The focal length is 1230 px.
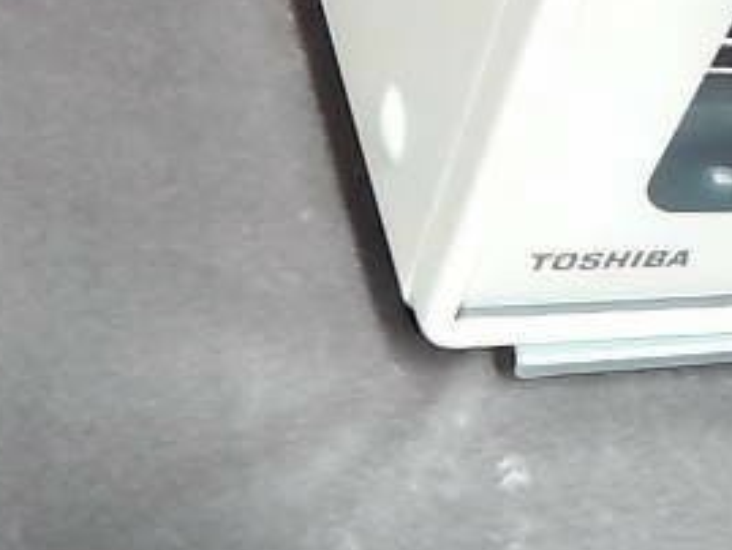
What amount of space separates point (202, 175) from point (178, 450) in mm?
93

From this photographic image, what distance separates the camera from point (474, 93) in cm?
24.8

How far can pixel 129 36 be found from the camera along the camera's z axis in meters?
0.389

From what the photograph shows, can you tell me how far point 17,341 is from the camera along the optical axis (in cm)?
30.8

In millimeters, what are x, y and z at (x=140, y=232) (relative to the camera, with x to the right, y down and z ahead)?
(-60, -11, 339)

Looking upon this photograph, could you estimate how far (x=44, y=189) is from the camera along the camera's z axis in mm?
342

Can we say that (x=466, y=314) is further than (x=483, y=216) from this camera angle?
Yes

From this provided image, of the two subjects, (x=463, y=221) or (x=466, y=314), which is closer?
(x=463, y=221)

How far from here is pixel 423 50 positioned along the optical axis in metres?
0.277

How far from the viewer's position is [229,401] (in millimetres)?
308

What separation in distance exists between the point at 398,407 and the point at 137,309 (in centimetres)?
7.1

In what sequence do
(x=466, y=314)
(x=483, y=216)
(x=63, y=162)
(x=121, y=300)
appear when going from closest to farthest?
(x=483, y=216) < (x=466, y=314) < (x=121, y=300) < (x=63, y=162)

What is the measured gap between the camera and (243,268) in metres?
0.337

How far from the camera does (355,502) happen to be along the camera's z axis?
0.970 feet

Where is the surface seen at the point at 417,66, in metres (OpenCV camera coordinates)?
(0.012, -0.047, 0.282)

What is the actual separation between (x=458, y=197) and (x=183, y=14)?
171 millimetres

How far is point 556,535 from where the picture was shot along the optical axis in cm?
30.0

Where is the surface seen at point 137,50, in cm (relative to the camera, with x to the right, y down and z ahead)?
(-6.9, -6.8, 38.6)

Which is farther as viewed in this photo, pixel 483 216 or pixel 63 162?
pixel 63 162

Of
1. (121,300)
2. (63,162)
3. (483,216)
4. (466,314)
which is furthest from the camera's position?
(63,162)

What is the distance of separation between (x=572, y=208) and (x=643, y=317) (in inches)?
2.07

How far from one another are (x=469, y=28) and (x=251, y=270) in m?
0.114

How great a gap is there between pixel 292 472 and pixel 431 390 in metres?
0.046
